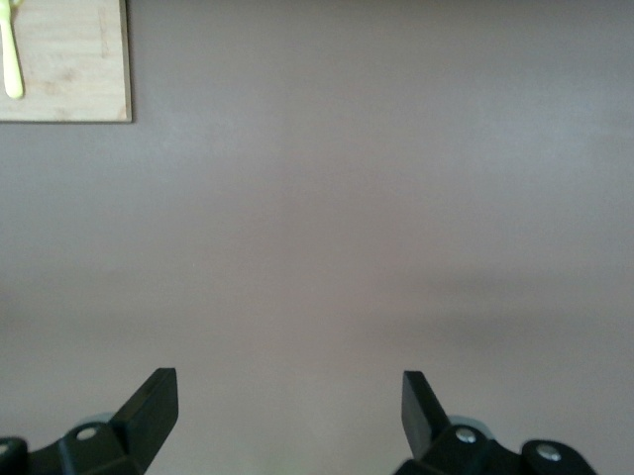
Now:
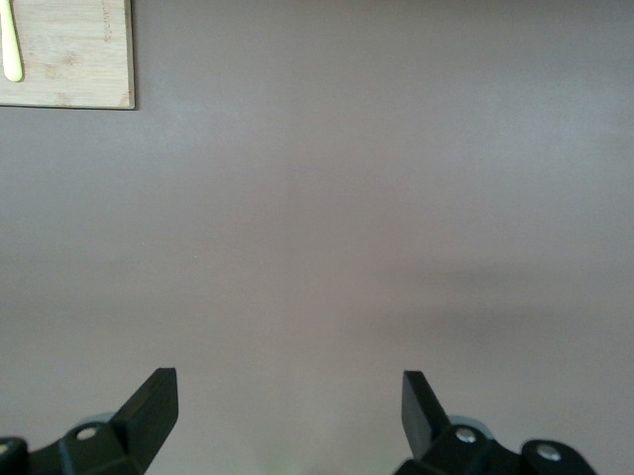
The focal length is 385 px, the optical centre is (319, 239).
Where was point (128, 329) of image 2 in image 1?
[128, 338]
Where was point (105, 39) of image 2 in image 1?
[102, 55]
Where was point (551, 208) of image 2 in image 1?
[545, 209]
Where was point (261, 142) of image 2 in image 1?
[255, 152]
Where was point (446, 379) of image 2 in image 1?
[446, 383]
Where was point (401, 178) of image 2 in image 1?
[395, 183]
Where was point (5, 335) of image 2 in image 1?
[7, 348]
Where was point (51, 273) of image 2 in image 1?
[52, 285]
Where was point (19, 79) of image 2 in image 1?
[20, 96]
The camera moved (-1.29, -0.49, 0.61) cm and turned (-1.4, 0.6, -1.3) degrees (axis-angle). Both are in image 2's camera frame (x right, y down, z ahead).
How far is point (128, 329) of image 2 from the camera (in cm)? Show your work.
Same point in image 1: (128, 338)
Lens distortion: small
Corrected for the turn = (128, 338) rotated by (1.4, -0.6, 1.3) degrees = (122, 324)
Parallax in x = 122 - 128 = -6 px, too small to triangulate
Depth ~ 62.2 cm
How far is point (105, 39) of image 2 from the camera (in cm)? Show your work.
Same point in image 1: (102, 55)
Lens distortion: small
Corrected for the turn = (102, 55) rotated by (1.4, -0.6, 1.3) degrees = (98, 37)
Parallax in x = 98 - 105 = -7 px, too small to triangulate
Depth ~ 53.2 cm
